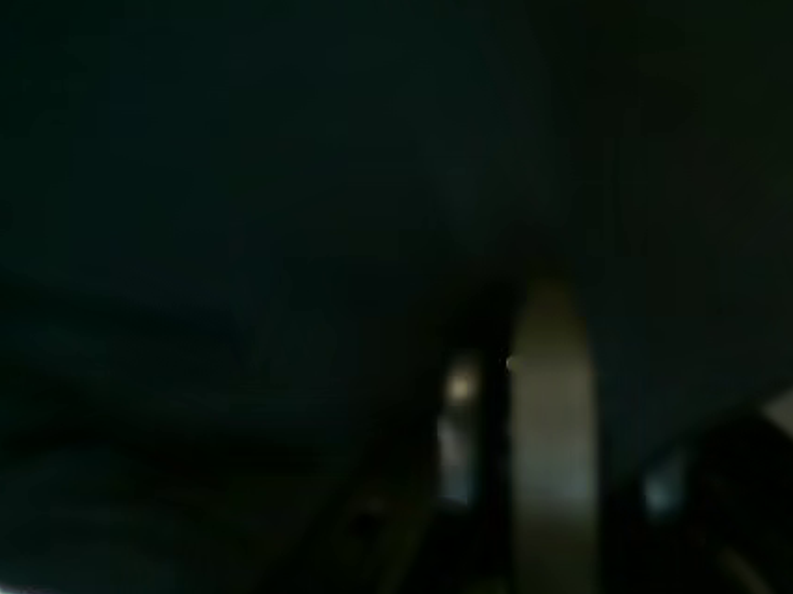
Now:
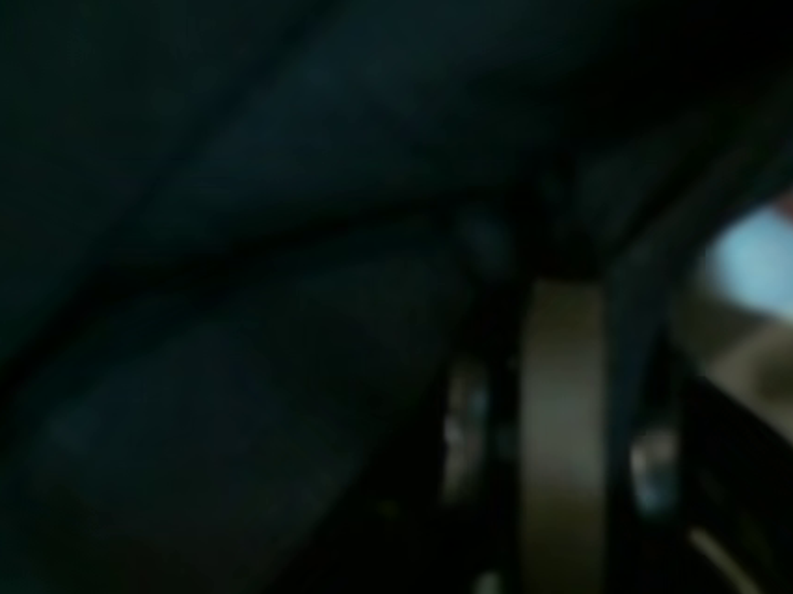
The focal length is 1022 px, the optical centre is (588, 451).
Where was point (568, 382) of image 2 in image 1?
moved
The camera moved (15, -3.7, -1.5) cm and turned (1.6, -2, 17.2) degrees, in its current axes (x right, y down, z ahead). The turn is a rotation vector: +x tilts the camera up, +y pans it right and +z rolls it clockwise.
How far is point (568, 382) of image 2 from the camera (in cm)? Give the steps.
In image 1: it moved, so can't triangulate
Depth ~ 9.3 cm
